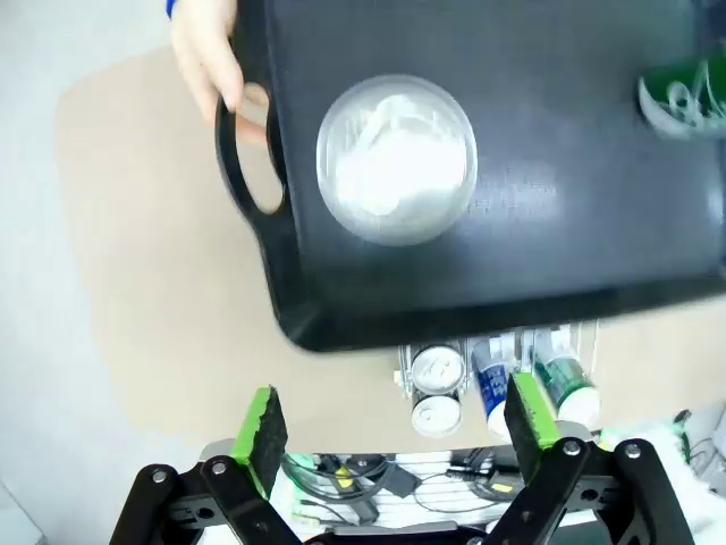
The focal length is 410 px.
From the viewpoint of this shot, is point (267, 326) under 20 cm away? no
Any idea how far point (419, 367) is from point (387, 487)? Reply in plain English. That's roughly 50.2 cm.
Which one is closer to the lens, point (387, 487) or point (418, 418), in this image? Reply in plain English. Point (418, 418) is in front.
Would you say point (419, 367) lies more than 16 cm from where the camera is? yes
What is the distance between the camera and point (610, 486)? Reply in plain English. Roughly 8.1 cm.
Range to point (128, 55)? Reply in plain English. It's about 47.3 cm away.
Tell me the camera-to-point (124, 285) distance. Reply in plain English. 53.7 cm or so.
